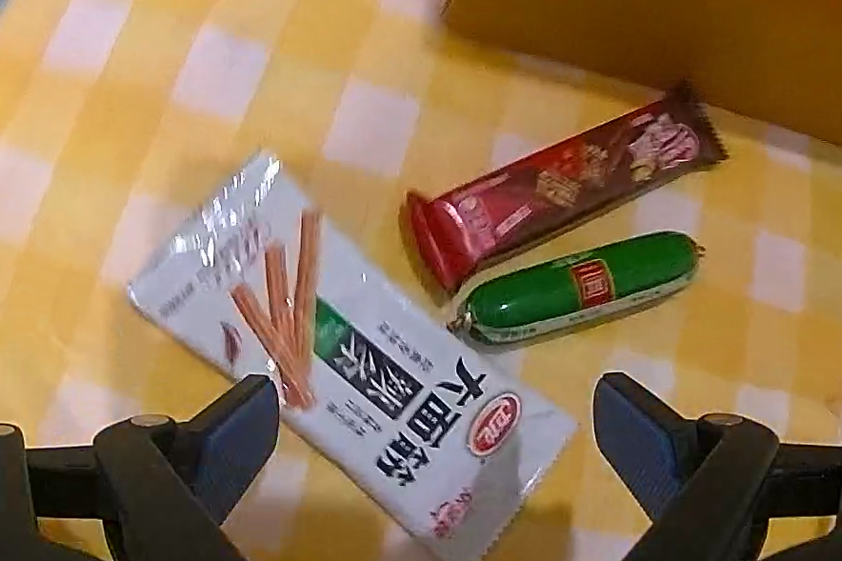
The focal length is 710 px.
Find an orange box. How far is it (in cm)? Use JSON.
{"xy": [765, 21], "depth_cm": 21.8}
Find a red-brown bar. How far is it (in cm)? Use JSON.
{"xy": [555, 181], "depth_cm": 23.8}
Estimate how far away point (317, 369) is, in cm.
20.7
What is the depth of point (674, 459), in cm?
10.4
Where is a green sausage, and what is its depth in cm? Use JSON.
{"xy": [576, 292], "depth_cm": 22.1}
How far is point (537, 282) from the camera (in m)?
0.221
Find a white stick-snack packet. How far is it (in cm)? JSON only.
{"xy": [347, 354], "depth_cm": 21.0}
